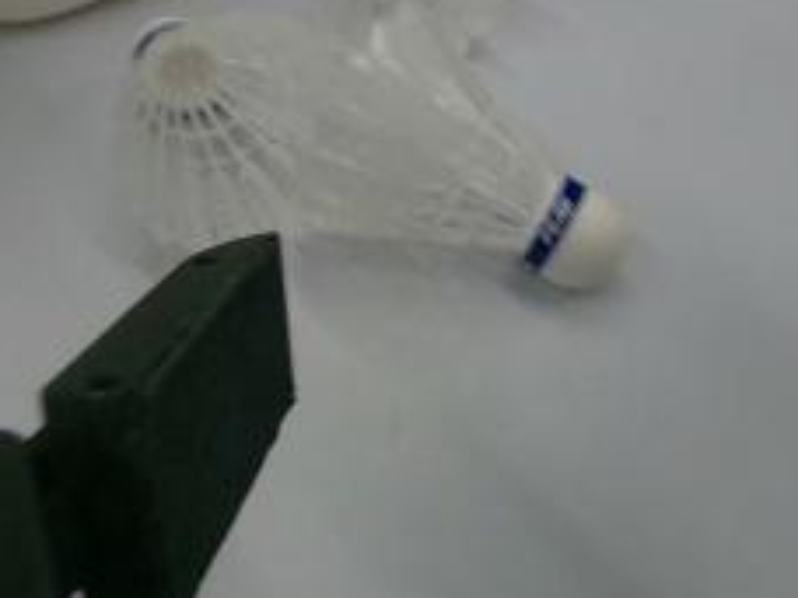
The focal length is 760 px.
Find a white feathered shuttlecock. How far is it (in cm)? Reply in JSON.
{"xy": [383, 159], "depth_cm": 19.4}
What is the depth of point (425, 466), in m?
0.17
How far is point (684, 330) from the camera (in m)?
0.20
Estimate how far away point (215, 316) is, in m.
0.08
